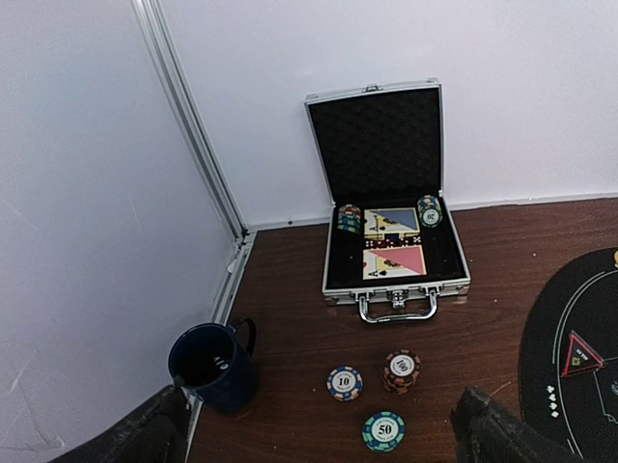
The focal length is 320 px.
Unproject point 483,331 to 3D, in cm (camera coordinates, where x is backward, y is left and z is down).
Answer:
(-37.3, -21.5, 11.7)

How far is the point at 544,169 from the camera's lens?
508 mm

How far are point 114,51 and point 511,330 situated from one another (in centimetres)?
65.9

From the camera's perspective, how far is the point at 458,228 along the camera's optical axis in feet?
1.741

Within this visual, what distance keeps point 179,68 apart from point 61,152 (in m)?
0.282

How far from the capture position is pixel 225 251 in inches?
25.13

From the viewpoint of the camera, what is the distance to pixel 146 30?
40.0 cm

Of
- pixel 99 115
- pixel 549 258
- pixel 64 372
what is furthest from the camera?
pixel 549 258

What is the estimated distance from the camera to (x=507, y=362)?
1.086 feet

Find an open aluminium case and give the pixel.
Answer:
(390, 207)

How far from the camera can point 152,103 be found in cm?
43.2

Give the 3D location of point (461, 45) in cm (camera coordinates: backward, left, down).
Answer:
(-40.3, -22.0, -29.9)

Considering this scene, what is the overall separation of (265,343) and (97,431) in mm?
256

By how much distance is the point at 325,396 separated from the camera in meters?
0.359

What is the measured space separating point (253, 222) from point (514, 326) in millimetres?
526

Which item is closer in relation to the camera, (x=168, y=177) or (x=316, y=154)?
(x=168, y=177)

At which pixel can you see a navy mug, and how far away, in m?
[212,365], 0.394 m

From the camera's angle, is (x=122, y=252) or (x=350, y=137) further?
(x=350, y=137)

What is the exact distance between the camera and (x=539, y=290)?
0.390m
